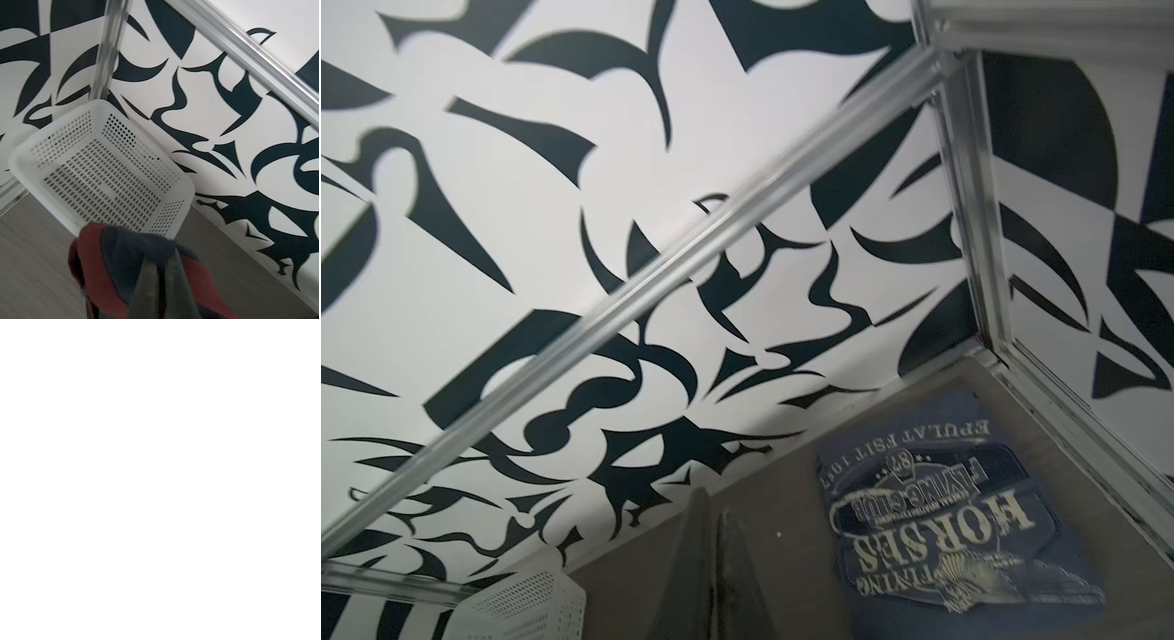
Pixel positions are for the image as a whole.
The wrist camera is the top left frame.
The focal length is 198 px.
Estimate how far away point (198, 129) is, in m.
0.486
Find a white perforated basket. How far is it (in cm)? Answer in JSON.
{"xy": [103, 168], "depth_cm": 54.6}
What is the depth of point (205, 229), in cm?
59.2
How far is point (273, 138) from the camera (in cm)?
40.9
